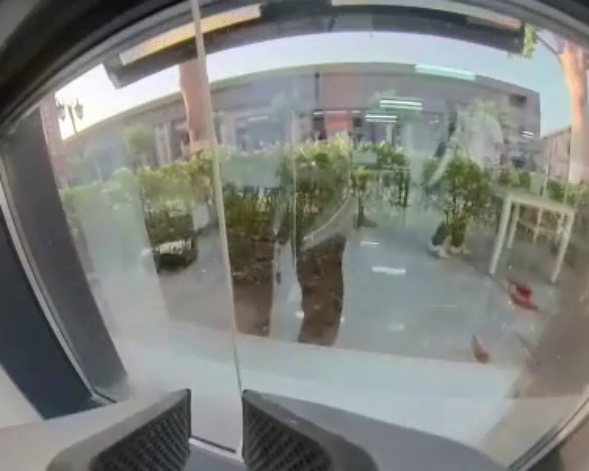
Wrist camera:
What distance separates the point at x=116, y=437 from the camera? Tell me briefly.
4.1 centimeters, roughly.

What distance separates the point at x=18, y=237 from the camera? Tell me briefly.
21.0 centimeters, roughly.

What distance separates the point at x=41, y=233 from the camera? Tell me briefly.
24.6 centimeters, roughly.

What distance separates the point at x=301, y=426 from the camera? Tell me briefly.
6.5 centimeters, roughly.

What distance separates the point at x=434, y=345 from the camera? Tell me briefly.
61.3 centimeters, roughly.

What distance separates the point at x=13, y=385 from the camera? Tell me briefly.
16.6 centimeters, roughly.

